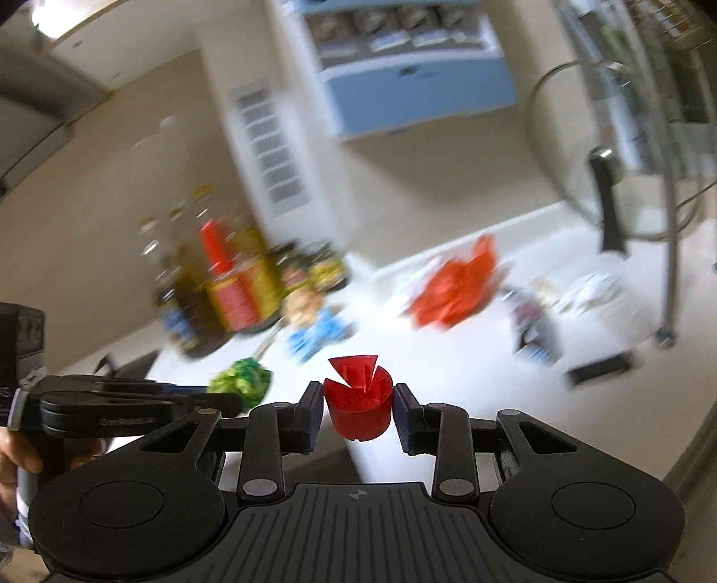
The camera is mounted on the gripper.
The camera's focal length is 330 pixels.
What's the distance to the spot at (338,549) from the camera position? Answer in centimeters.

4.1 centimeters, roughly.

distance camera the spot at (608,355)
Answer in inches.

Its depth is about 10.2 inches.

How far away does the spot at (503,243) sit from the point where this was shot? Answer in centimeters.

It's about 55.5 centimeters away.

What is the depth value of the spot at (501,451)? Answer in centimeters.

Roughly 7.5 centimeters.

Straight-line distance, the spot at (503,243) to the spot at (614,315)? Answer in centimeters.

Around 27.9 centimeters, point to point.

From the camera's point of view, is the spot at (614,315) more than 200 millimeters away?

Yes.

